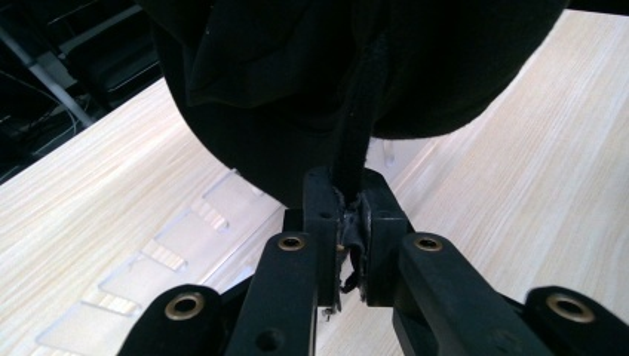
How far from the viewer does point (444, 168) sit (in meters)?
0.274

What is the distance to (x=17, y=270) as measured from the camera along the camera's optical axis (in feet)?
0.970

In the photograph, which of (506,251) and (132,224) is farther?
(132,224)

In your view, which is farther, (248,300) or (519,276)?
(519,276)

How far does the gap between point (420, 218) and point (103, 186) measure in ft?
1.075

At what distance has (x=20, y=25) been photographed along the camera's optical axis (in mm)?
989

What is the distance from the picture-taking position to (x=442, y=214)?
24.8 centimetres

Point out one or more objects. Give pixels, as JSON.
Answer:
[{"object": "black cord", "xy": [356, 140]}]

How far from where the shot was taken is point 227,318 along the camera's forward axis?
6.2 cm

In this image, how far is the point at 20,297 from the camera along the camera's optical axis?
0.276 meters

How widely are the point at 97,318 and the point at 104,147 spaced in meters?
0.265

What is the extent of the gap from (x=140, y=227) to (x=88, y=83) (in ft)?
2.969

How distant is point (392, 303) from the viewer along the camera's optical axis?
0.274ft

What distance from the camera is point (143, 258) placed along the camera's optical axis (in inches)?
7.86

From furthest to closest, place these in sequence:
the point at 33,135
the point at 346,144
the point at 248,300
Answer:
the point at 33,135 > the point at 346,144 > the point at 248,300

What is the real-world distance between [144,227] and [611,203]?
37.8cm

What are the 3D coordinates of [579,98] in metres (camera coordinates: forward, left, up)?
(0.293, -0.243, 0.073)

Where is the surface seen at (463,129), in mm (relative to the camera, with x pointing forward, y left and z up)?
(297, -137, 45)
